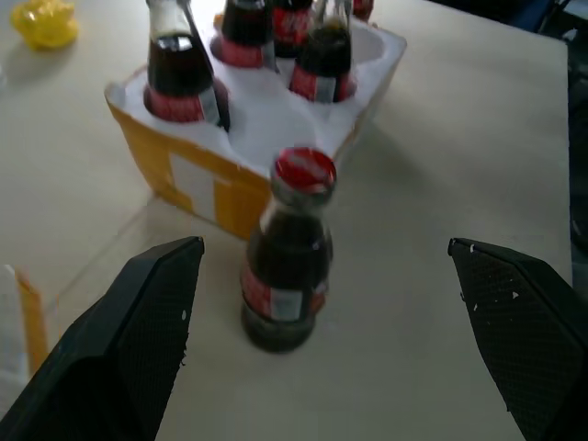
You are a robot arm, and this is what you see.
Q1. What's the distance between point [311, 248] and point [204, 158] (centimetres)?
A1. 11.1 centimeters.

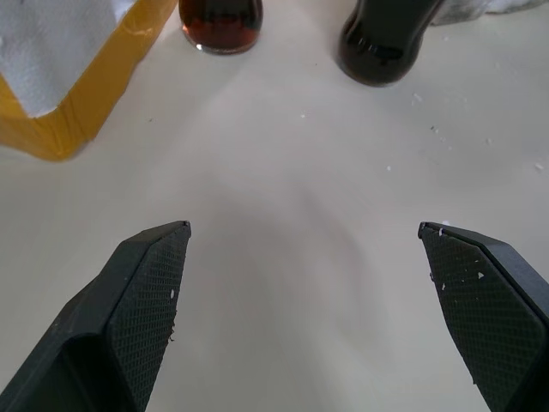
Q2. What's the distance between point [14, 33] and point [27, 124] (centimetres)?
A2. 3.8 centimeters.

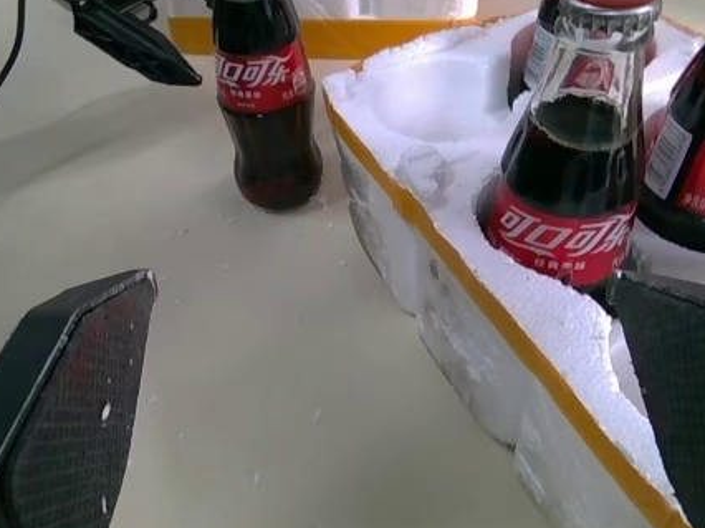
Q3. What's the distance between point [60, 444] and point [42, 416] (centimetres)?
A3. 0.5 centimeters.

